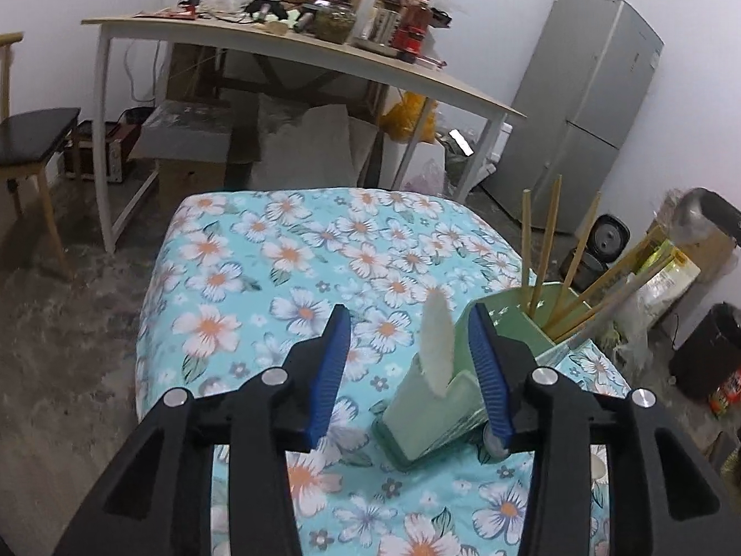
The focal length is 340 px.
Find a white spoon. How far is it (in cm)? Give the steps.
Pixel: (439, 342)
Endpoints: (419, 341), (453, 343)
Apparent size = sqrt((453 - 419)^2 + (343 - 341)^2) = 34 px
Actual size: about 1.9 cm
Distance from the camera = focal length * actual size / apparent size = 340 * 1.9 / 34 = 19.0 cm
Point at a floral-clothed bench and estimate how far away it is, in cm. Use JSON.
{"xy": [275, 265], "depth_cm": 39.6}
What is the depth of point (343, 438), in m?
0.248
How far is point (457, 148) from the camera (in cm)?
203.0
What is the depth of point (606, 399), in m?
0.069
